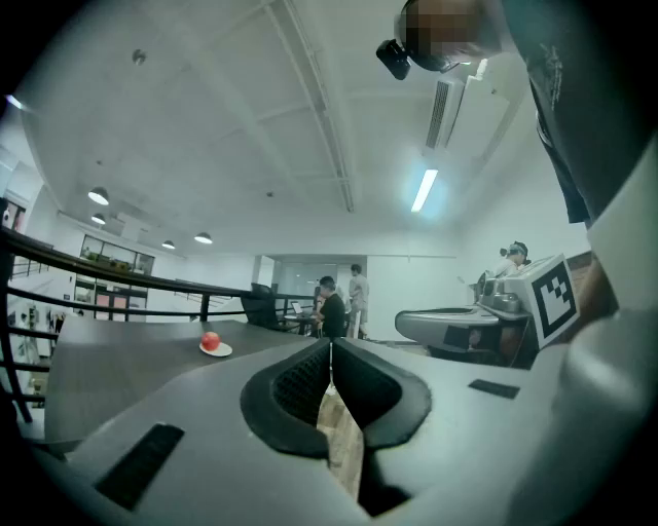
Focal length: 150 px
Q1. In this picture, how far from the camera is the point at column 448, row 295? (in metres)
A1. 3.278 m, roughly.

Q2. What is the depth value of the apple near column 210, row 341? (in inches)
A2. 20.3 in or so.

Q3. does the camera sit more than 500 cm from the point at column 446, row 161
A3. no

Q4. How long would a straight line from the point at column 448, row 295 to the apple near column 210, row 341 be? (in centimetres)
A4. 448.1 cm or so.

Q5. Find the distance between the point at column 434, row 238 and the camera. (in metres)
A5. I'd estimate 3.577 m.

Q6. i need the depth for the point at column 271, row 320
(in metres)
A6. Maybe 1.611 m.

